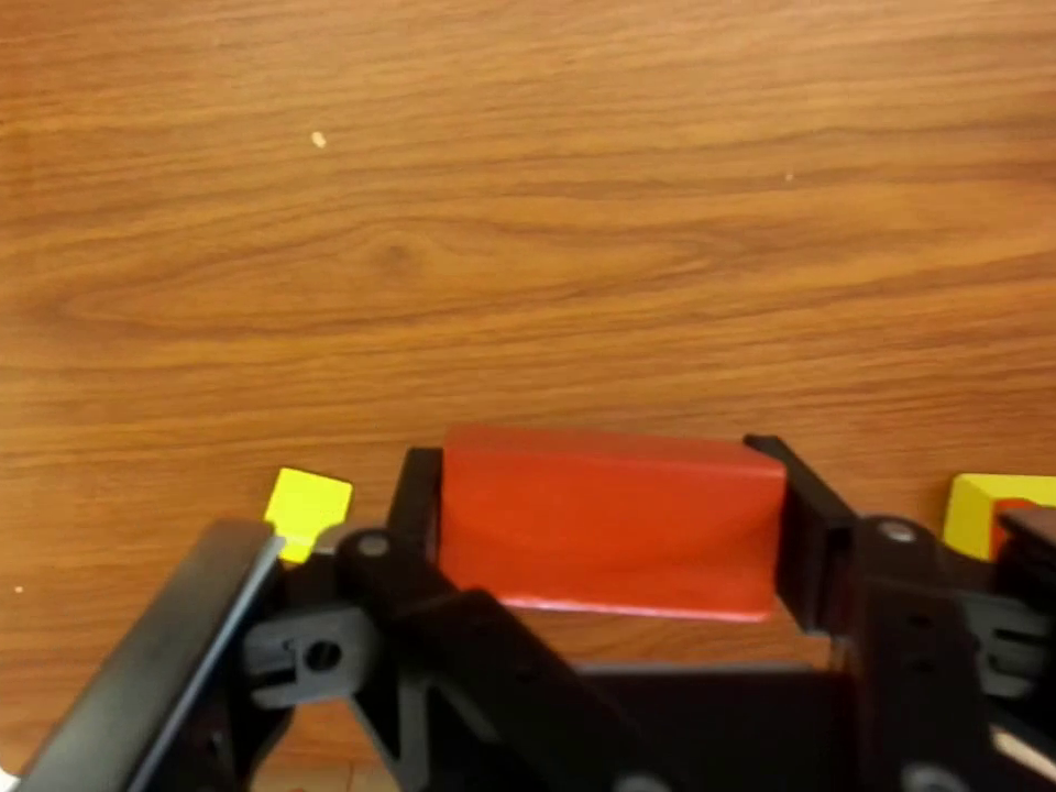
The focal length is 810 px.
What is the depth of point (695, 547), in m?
0.14
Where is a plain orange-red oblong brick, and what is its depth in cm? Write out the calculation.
Position in the image: (609, 529)
Endpoints: (605, 613), (616, 434)
Size in pixels = sqrt((616 - 605)**2 + (613 - 434)**2) = 179 px
Physical size ~ 3.3 cm
Distance from the camera = focal length * physical size / size in pixels = 810 * 3.3 / 179 = 14.9 cm
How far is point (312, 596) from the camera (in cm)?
11.5
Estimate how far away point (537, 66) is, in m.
0.29
